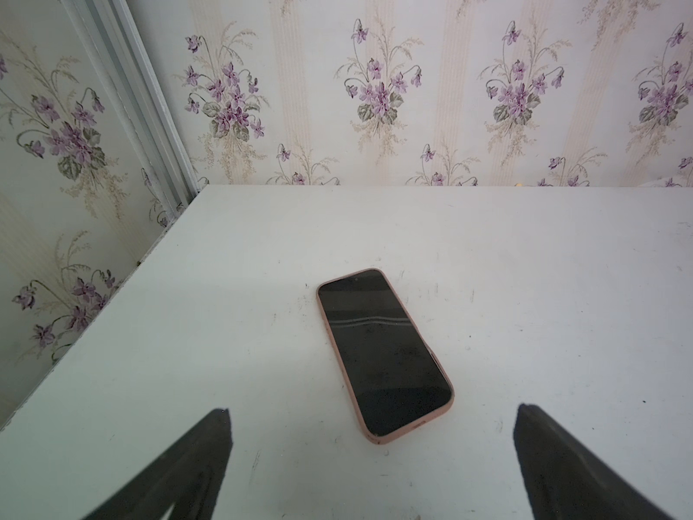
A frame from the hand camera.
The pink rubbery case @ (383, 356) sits 14.9 cm from the gripper's fingertips.
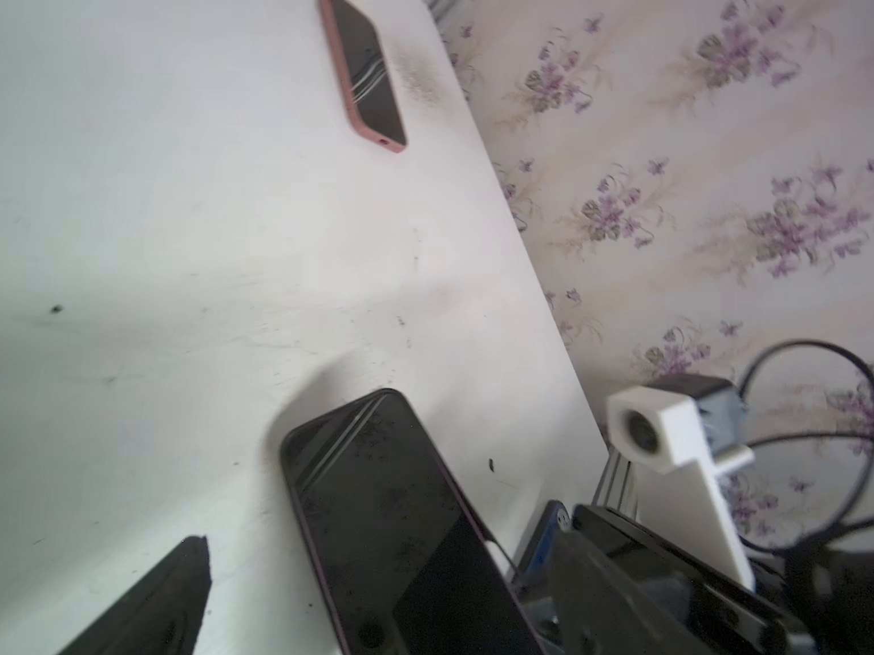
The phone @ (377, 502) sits 10.0 cm from the gripper's fingertips.
